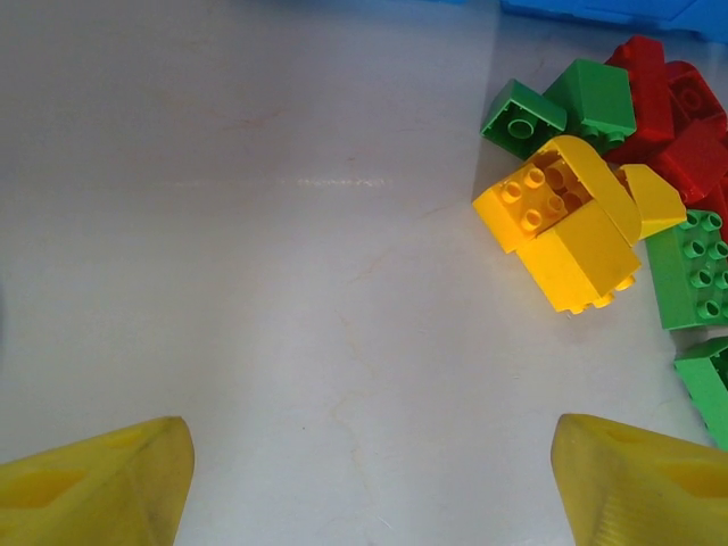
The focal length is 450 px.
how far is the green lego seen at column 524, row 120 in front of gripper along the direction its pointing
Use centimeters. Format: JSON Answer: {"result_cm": 16.5}
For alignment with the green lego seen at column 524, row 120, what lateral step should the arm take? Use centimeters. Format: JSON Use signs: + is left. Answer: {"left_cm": -7.7}
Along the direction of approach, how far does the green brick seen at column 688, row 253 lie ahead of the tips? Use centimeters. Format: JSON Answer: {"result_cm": 14.1}
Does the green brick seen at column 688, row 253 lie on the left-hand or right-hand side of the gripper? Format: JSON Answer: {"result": "right"}
